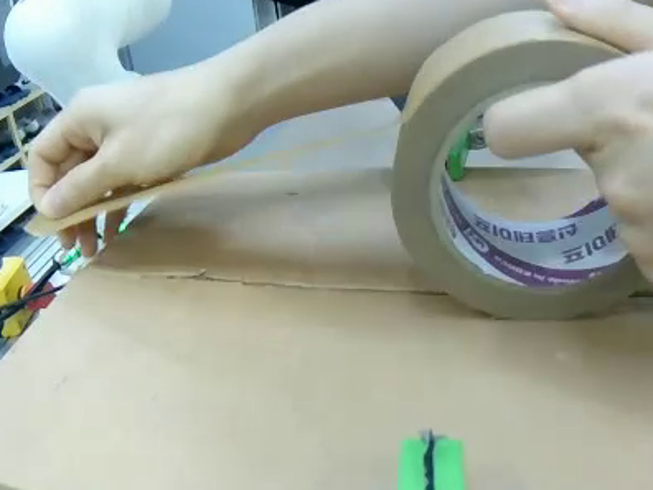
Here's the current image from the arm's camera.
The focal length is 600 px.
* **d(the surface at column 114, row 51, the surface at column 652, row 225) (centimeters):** 61.8
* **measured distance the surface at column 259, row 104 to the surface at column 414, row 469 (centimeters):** 20.6
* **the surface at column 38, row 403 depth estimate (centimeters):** 21.6
